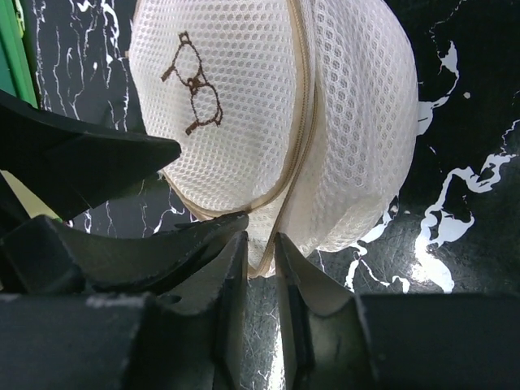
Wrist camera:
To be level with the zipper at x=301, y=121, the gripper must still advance 3 centimetres.
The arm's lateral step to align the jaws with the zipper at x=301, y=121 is 2 centimetres right.
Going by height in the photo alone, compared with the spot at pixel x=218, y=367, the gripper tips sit higher.
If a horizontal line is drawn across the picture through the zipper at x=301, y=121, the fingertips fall below it.
